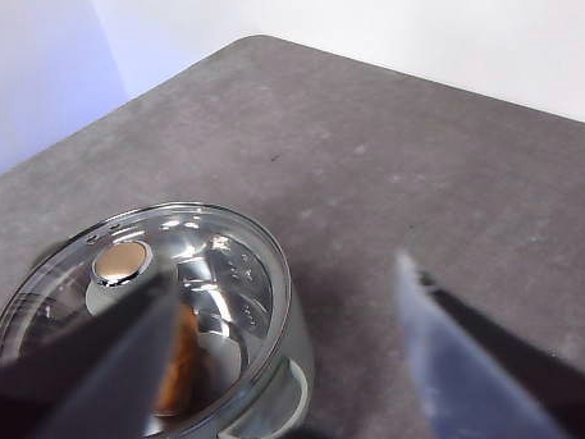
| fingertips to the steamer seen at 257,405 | 0.300 metres |
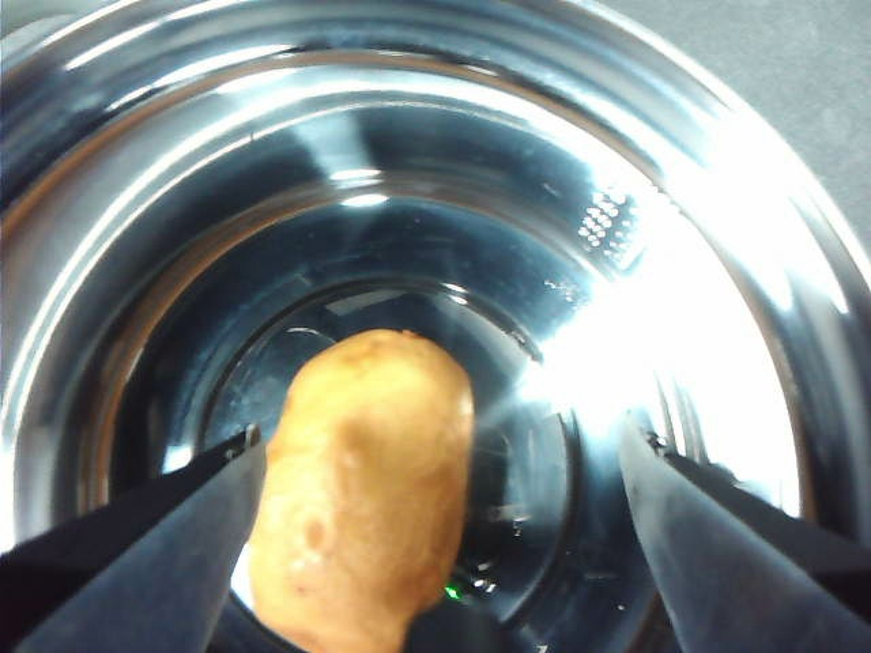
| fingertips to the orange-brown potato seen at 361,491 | 0.026 metres |
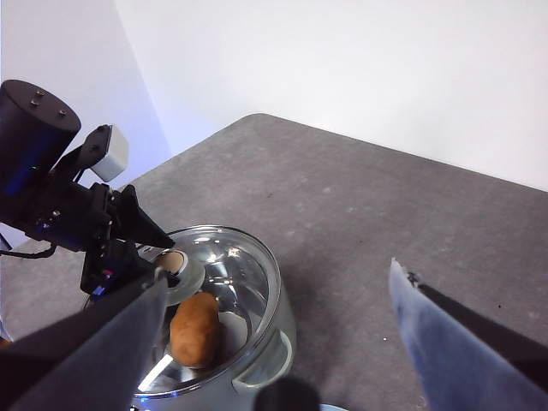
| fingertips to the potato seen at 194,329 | 0.359 metres |
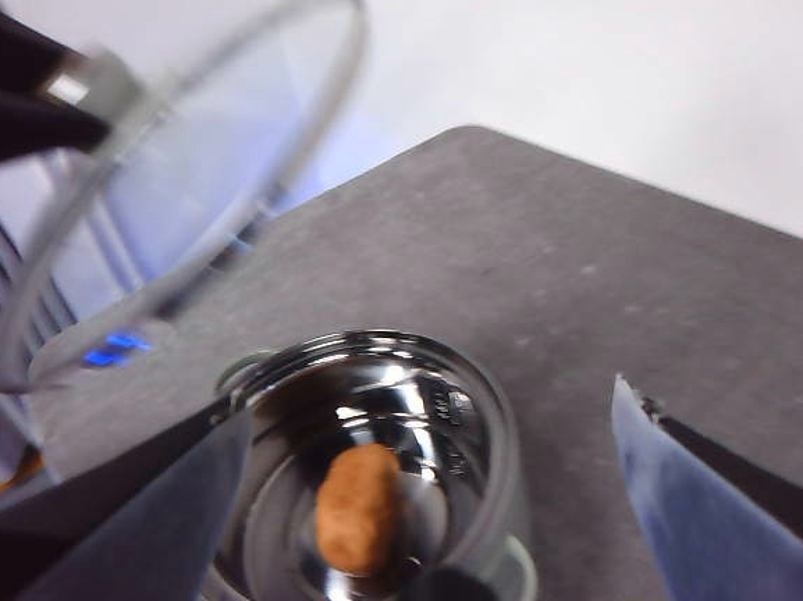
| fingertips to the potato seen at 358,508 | 0.322 metres |
